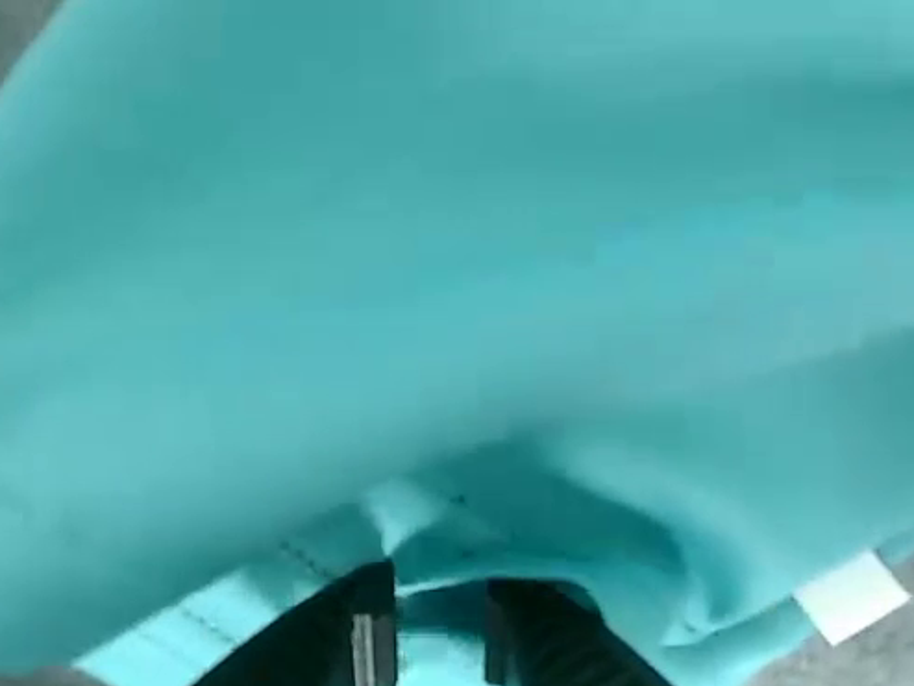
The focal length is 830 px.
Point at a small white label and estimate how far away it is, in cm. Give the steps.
Pixel: (855, 596)
Edges: (812, 621), (891, 573)
Apparent span = √((891 - 812)² + (621 - 573)²) = 92 px
Actual span ≈ 1.4 cm
Depth = focal length × actual span / apparent span = 830 × 1.4 / 92 = 12.6 cm
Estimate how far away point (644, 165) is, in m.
0.112
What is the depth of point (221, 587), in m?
0.126
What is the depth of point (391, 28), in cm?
10.2
